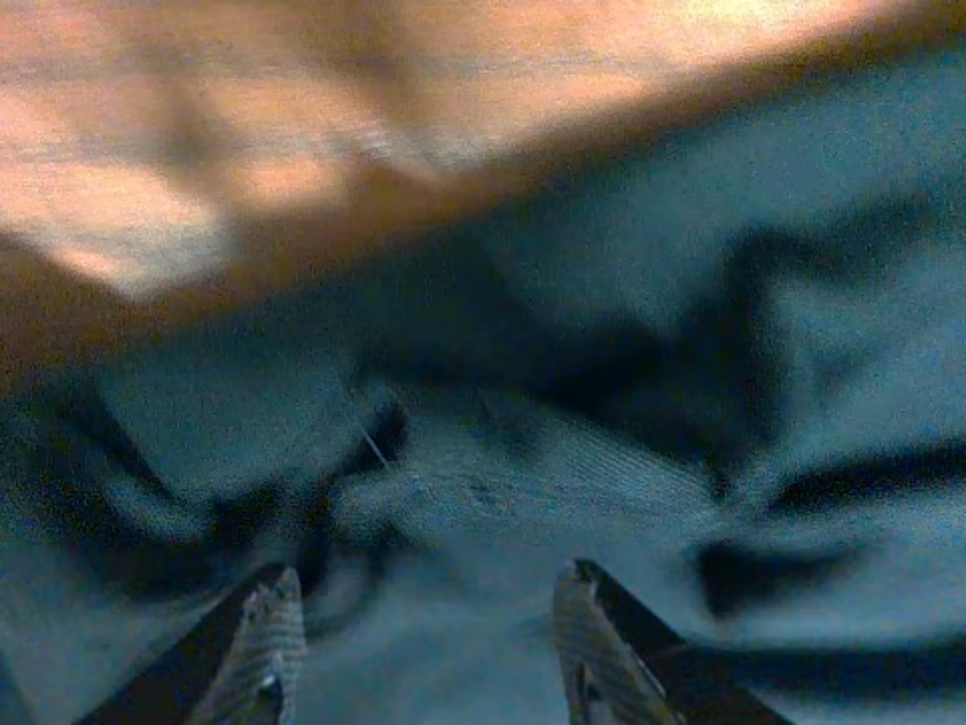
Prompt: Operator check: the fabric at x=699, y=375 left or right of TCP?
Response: right

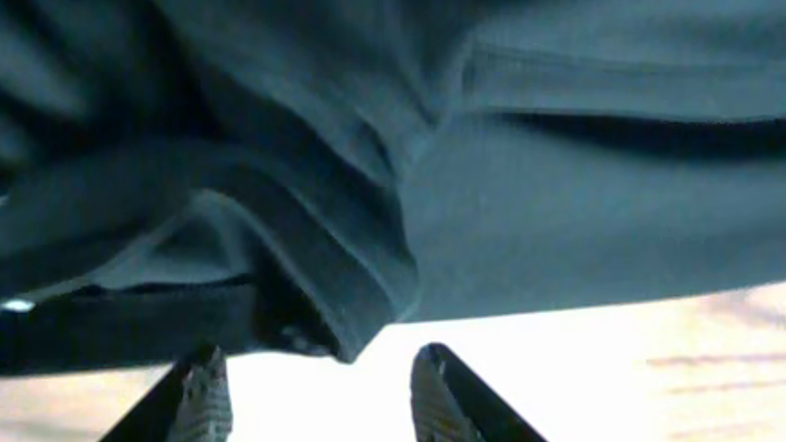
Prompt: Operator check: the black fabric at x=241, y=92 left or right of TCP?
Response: left

